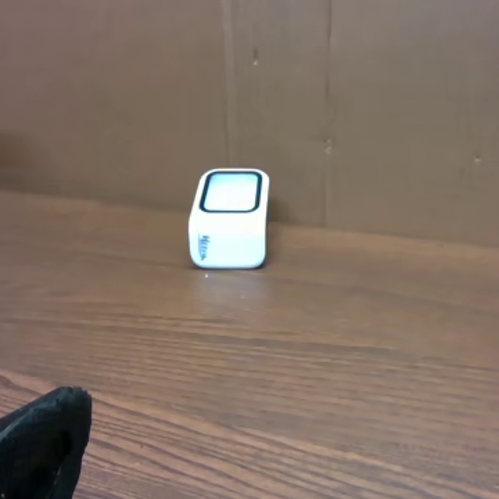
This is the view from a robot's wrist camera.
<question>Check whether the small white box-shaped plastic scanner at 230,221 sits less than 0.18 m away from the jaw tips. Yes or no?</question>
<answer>no</answer>
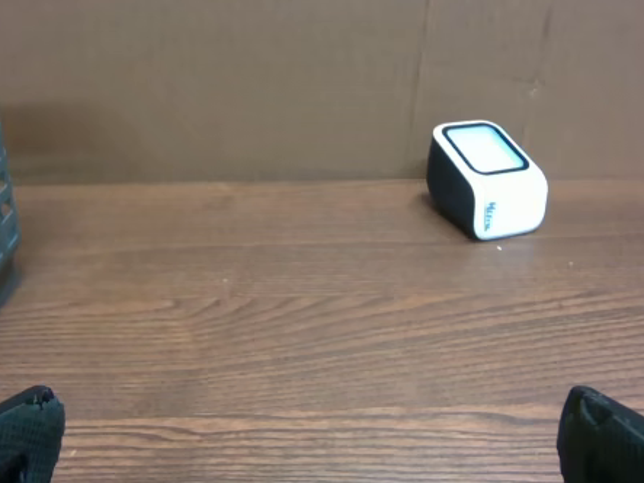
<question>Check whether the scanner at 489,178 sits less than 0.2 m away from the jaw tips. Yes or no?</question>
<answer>no</answer>
